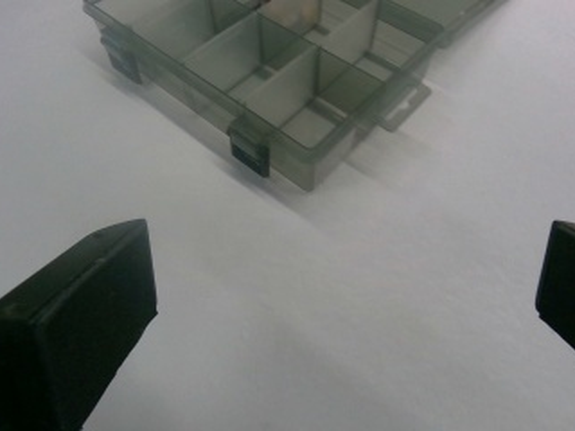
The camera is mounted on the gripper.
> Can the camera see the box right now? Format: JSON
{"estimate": true}
